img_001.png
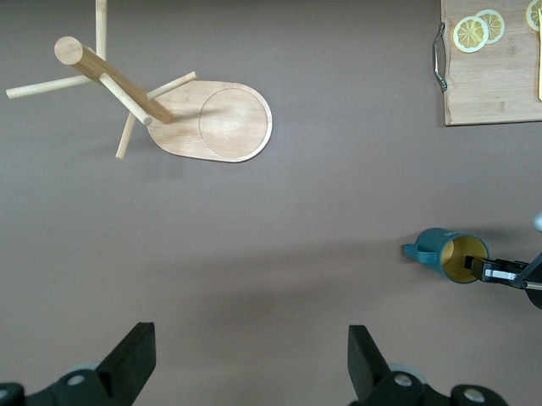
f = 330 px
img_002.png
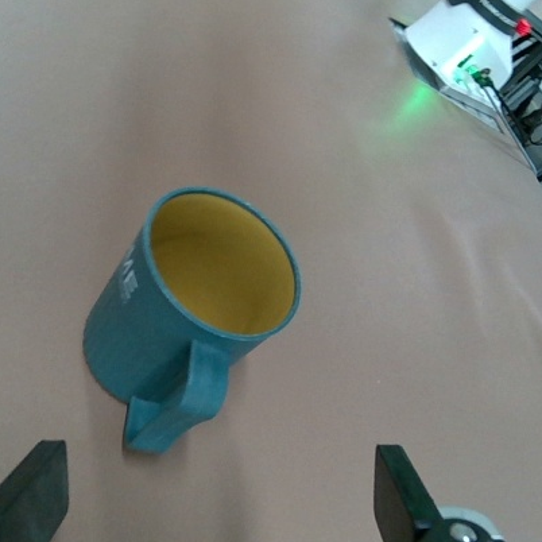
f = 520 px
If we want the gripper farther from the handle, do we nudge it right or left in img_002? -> right
